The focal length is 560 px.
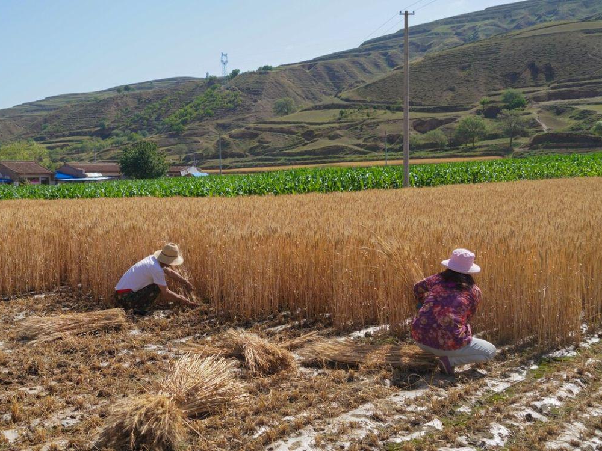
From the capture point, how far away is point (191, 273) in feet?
25.7

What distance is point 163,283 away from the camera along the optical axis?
22.9ft

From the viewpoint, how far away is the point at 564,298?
607cm

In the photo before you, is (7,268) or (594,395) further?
(7,268)

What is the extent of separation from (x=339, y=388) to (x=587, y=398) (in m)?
2.00

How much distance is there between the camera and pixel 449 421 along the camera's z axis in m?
4.17

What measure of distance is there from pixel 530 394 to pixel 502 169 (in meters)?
32.8

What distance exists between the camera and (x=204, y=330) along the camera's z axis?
6600 mm

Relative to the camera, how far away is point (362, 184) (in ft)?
93.3

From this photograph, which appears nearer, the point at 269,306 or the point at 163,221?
the point at 269,306

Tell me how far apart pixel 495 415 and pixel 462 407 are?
283 millimetres

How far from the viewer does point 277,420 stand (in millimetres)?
4177

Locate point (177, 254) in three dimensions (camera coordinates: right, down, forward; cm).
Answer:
(-156, 37, 711)

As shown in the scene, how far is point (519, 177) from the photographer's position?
35154 millimetres

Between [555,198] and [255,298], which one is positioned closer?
[255,298]

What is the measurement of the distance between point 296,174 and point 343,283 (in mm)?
23320

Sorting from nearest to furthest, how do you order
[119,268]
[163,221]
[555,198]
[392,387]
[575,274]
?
[392,387] < [575,274] < [119,268] < [163,221] < [555,198]

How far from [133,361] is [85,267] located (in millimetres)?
3303

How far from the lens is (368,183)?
2854cm

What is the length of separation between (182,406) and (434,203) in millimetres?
12183

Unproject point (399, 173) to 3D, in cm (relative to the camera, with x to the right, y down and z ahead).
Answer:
(539, -285, 3093)

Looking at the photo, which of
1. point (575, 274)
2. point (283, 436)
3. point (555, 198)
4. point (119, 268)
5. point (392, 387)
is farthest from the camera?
point (555, 198)

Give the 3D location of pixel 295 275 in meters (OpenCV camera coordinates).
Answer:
(-0.07, 0.63, 7.13)
